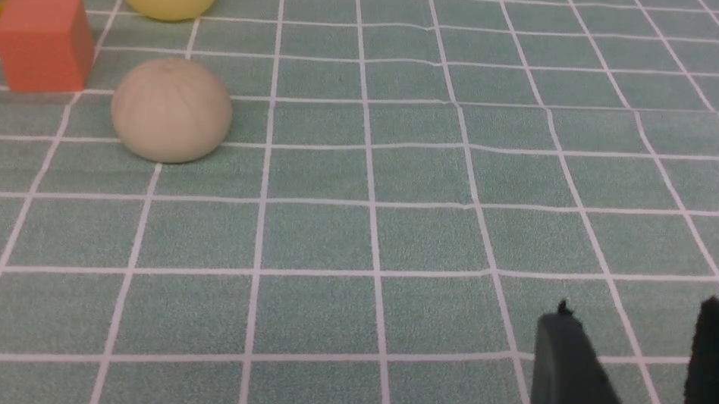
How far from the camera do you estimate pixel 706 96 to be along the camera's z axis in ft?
1.248

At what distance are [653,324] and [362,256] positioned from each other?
0.115m

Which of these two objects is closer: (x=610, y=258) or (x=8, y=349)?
(x=8, y=349)

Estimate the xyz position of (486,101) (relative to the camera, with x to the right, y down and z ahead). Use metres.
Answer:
(0.068, -0.054, 0.367)

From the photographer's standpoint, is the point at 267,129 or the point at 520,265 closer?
the point at 520,265

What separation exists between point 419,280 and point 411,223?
32 mm

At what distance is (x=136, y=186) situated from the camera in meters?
0.306

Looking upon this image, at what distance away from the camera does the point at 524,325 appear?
259 mm

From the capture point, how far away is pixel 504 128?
0.350m

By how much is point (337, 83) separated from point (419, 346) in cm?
17.3

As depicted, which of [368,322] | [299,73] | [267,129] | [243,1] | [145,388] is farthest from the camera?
[243,1]

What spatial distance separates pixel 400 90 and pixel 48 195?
181 mm

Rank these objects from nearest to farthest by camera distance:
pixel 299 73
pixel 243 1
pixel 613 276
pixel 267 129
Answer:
pixel 613 276
pixel 267 129
pixel 299 73
pixel 243 1

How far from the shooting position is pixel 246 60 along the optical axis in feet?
1.268

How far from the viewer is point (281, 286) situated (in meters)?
0.268

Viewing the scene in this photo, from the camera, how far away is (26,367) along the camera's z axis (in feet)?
0.778

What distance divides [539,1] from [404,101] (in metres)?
0.153

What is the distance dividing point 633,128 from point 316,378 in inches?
8.61

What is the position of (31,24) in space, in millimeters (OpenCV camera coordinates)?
(-157, -85, 332)

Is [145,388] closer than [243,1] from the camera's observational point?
Yes

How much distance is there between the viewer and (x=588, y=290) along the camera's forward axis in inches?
10.74

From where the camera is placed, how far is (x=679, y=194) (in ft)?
1.044

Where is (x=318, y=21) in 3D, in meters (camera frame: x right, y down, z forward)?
(-0.025, -0.111, 0.421)
